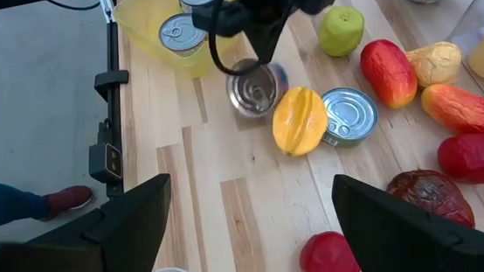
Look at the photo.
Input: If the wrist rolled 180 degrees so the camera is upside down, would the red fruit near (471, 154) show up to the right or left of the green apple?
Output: Left
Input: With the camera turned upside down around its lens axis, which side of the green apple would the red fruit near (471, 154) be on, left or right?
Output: Left
